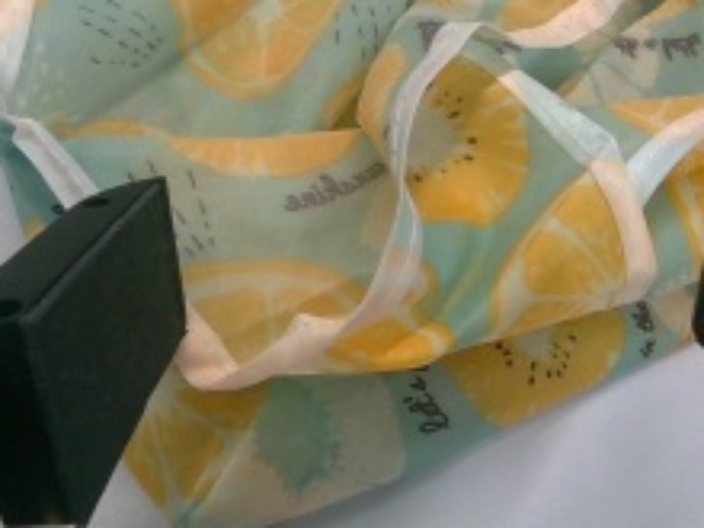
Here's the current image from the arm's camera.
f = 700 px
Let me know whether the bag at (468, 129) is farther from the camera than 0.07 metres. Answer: yes
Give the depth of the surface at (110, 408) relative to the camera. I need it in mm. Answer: 83 millimetres
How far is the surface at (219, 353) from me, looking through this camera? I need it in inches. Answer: 4.6 inches
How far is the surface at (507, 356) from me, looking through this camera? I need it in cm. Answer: 14.3 centimetres
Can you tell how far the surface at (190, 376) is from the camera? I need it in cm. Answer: 11.6 centimetres
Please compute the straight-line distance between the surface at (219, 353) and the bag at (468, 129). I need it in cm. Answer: 6.3 centimetres
